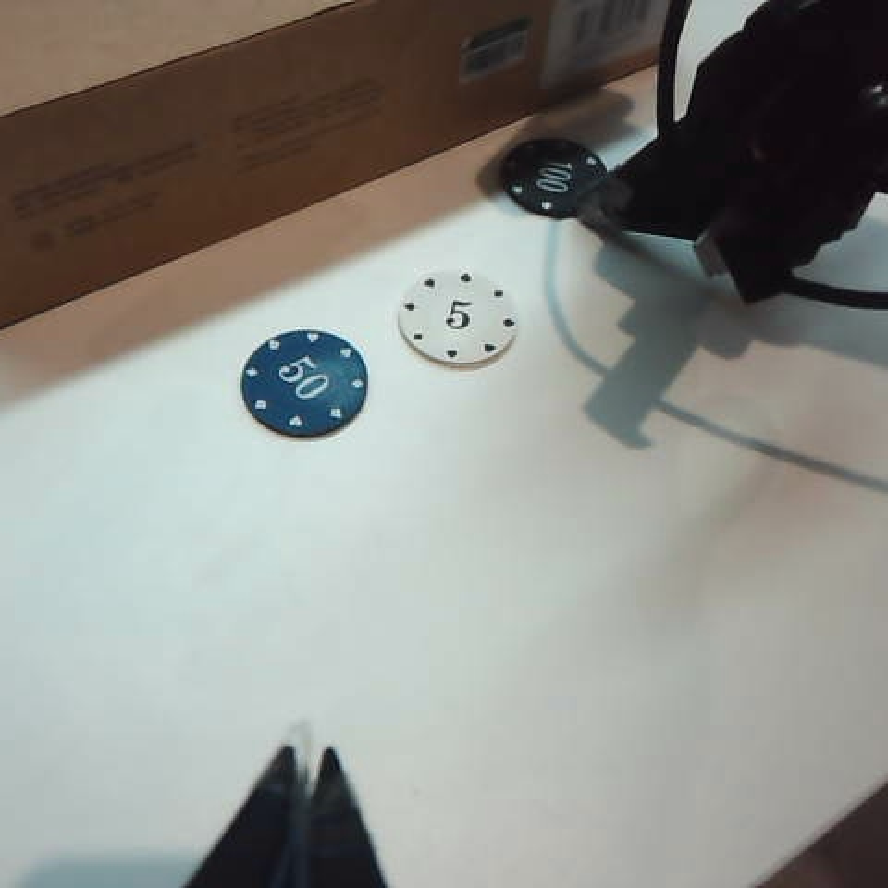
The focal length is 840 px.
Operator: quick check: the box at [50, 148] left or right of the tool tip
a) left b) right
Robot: a)
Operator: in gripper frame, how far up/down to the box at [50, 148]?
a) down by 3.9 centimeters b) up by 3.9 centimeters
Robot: b)
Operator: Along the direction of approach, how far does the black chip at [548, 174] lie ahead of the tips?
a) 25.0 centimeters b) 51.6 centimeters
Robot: a)
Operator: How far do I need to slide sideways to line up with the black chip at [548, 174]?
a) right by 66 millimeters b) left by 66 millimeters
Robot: a)
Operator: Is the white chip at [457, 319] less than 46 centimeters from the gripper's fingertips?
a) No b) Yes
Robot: b)
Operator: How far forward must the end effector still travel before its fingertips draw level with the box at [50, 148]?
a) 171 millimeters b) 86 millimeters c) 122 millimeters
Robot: a)
